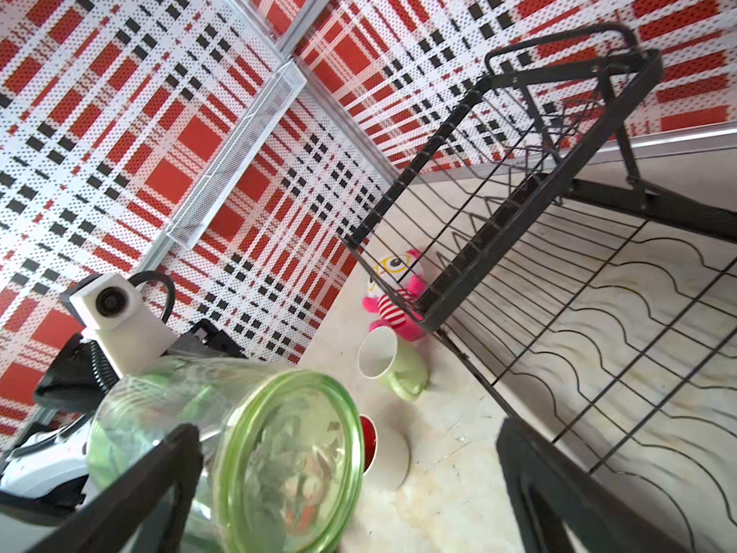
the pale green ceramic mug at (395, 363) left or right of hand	Right
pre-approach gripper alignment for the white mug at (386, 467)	Right 2.0 inches and down 13.2 inches
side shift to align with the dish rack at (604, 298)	Right 12.4 inches
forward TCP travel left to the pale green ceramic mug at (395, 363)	11.6 inches
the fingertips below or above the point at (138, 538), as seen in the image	Above
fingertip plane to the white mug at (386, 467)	8.3 inches
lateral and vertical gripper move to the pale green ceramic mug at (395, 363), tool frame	Right 2.7 inches and down 9.1 inches
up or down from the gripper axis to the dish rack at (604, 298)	Down
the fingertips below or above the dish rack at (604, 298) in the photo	Below
